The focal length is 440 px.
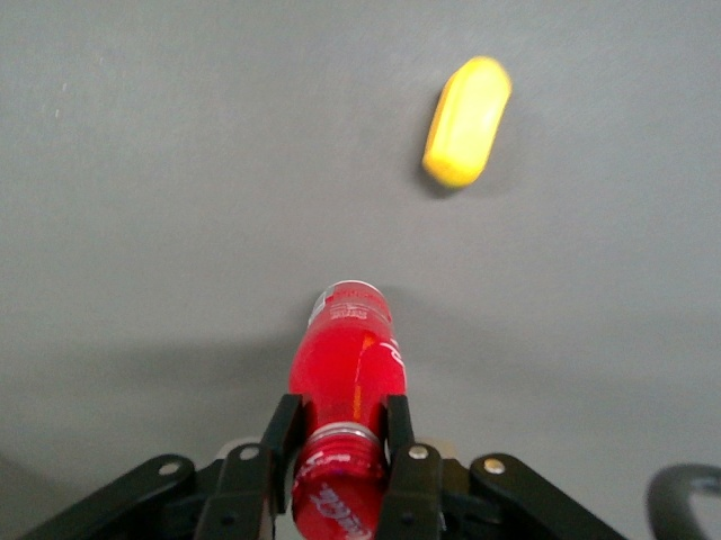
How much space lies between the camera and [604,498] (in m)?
0.358

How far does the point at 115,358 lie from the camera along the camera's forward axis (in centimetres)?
32.4

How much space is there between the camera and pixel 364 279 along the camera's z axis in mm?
325

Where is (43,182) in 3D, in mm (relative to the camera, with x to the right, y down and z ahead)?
(-229, -63, 306)

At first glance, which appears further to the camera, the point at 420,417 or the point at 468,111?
the point at 420,417

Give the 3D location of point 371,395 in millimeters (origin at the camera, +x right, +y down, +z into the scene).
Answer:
(2, 41, 142)

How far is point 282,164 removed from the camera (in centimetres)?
31.2

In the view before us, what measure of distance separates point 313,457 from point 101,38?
32.3cm

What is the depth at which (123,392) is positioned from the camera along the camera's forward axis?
32.8 cm

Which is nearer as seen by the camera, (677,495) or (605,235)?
(605,235)

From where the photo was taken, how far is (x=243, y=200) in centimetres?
31.4

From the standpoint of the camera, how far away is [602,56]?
31.3cm

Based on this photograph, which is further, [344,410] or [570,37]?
[570,37]

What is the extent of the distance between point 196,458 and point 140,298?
13.2 cm

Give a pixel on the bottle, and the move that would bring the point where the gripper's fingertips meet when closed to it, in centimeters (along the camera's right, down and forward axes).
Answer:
[349,360], offset (0.4, -2.1, 0.0)

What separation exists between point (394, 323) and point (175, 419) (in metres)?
0.185

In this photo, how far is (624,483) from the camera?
0.357m

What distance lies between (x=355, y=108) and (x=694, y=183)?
10.38 inches
